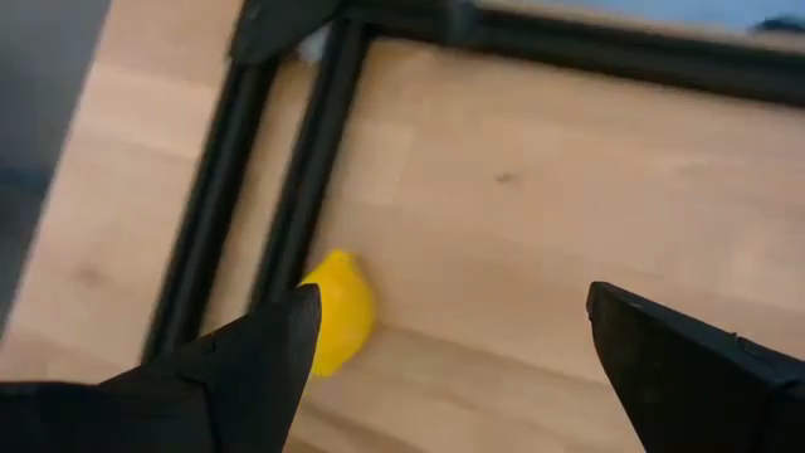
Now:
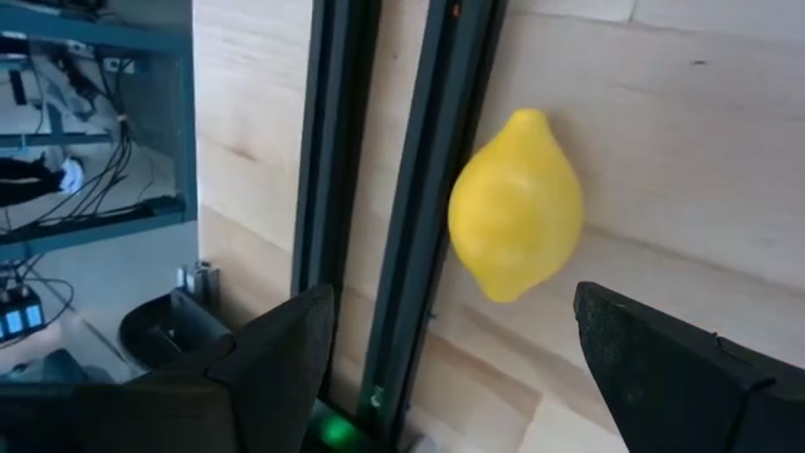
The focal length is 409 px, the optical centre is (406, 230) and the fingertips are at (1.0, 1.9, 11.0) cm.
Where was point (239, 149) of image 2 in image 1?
[87, 269]
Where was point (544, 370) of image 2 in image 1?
[357, 441]
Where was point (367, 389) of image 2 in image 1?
out of view
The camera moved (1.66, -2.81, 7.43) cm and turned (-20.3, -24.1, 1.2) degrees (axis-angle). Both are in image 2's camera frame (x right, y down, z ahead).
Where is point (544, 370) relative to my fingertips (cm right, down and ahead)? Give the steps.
Same point in image 1: (357, 441)
Lens distortion: small
Without the rotation = (357, 441) rotated by (20.3, 24.1, -1.2) degrees = (534, 282)
Shift in y = 282 − 370 = -88 px
Pixels from centre = 282 − 230 = 52 px
Depth = (focal length × move down − pixels from centre × move ahead) ÷ shift = (409 × (-2.81) − 52 × 7.43) ÷ (-88) = (-1149.29 − 386.36) ÷ (-88) = -1535.65 ÷ (-88) = 17.5 cm
Right of the camera = (x − centre x) × depth ÷ focal length = (544 − 406) × 17.5 ÷ 409 = 5.9 cm
Down from the camera = (y − centre y) × depth ÷ focal length = (370 − 230) × 17.5 ÷ 409 = 6.0 cm
Offset = (right, down, depth) − fingertips = (5.9, 6.0, 17.5) − (1.0, 1.9, 11.0) = (4.9, 4.1, 6.5) cm
Is that point where the fingertips would close? no
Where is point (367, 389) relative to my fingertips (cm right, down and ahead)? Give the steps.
Same point in image 1: out of view, so can't triangulate
Estimated depth ≈ 21.0 cm
Right of the camera = (x − centre x) × depth ÷ focal length = (367 − 406) × 21.0 ÷ 409 = -2.0 cm
Down from the camera = (y − centre y) × depth ÷ focal length = (389 − 230) × 21.0 ÷ 409 = 8.2 cm
Offset = (right, down, depth) − fingertips = (-2.0, 8.2, 21.0) − (1.0, 1.9, 11.0) = (-3.0, 6.3, 10.0) cm
Is that point where the fingertips would close? no
